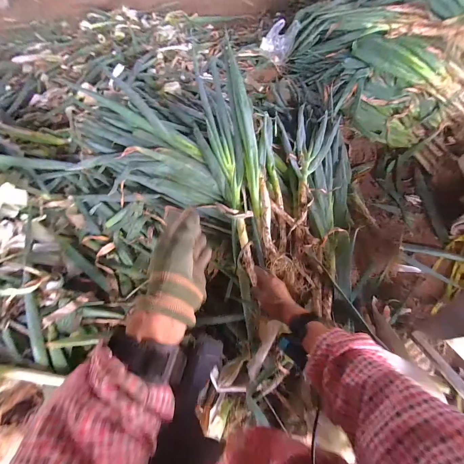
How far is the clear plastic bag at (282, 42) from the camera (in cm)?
127.2
